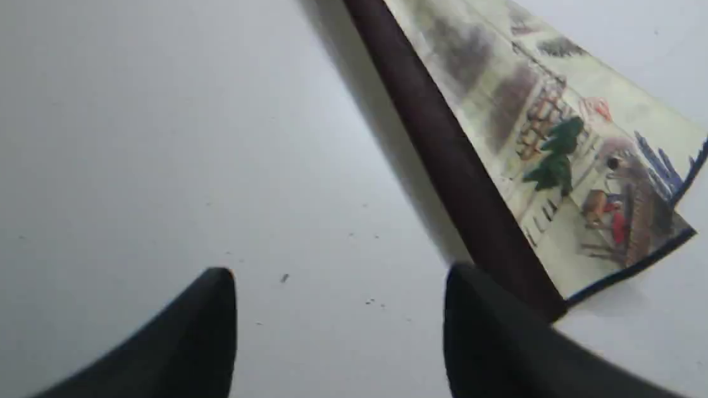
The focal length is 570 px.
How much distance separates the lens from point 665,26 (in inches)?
12.28

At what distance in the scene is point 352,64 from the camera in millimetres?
271

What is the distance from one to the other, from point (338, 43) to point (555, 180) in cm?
11.8

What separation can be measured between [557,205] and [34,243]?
221 millimetres

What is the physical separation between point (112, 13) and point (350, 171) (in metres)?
0.130

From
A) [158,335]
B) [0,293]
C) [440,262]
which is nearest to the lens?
[158,335]

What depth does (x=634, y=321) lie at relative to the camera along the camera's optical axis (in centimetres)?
27.2

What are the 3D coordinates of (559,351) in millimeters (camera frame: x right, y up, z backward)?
(29, -22, -84)

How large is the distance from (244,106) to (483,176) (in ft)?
0.371

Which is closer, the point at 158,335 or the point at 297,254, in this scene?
the point at 158,335

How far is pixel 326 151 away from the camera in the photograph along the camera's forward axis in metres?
0.259

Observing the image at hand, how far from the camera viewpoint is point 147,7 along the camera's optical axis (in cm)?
25.7

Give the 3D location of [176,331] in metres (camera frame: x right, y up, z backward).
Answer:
(-0.027, -0.020, -0.088)

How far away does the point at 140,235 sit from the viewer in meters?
0.236

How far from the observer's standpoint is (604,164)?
247 millimetres

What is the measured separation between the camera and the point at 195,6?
26.2 cm

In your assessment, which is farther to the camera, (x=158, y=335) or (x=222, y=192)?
(x=222, y=192)

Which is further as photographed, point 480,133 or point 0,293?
point 480,133

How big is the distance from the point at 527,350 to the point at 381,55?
0.640 feet

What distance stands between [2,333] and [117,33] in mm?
133

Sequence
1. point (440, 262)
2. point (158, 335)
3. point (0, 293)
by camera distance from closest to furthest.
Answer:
point (158, 335) < point (0, 293) < point (440, 262)

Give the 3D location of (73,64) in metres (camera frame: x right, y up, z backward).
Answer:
(-0.123, 0.059, -0.245)

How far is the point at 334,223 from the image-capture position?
0.253m
